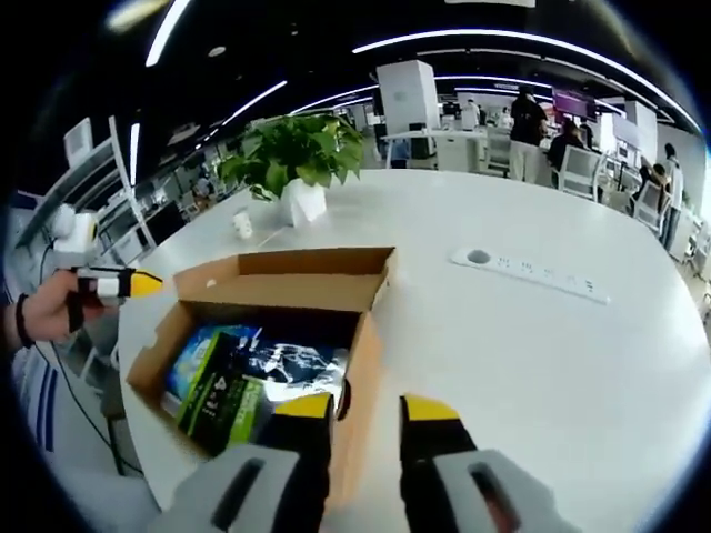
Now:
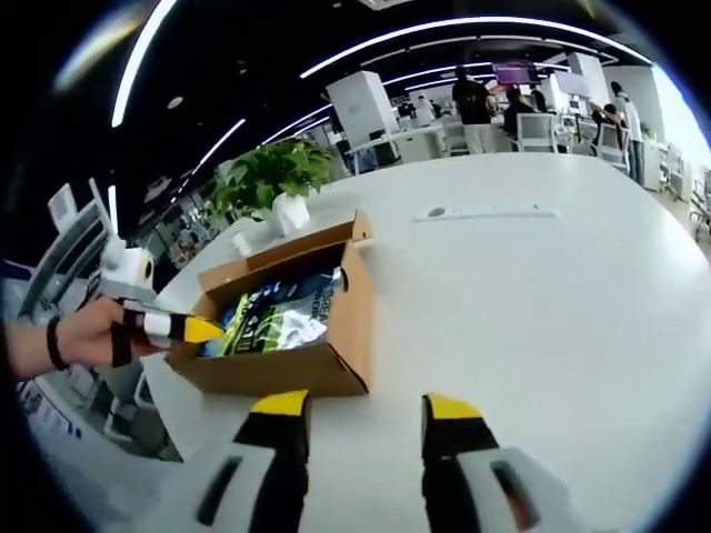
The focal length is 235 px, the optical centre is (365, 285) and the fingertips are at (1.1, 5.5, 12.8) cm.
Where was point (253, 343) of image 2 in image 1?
[221, 412]
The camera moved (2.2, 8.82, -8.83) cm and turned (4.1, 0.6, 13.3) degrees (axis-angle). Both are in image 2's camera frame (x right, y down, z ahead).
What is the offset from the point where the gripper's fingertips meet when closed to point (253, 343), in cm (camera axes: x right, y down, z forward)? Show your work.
Same point in image 1: (221, 412)
Lens distortion: too large to triangulate
Depth: about 22.1 cm
Right of the camera: about -11.8 cm
Down from the camera: about 6.1 cm
Offset = (right, down, depth) - fingertips = (-11.8, 6.1, 22.1) - (1.1, 5.5, 12.8) = (-12.9, 0.6, 9.3) cm
Between the fingers? no
